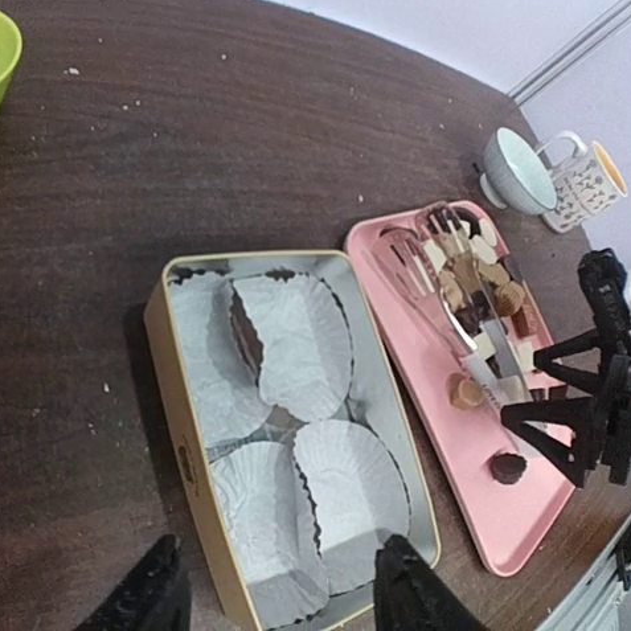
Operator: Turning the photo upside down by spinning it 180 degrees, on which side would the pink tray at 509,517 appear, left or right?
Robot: left
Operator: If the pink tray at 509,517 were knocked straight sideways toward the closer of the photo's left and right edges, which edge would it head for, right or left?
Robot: right
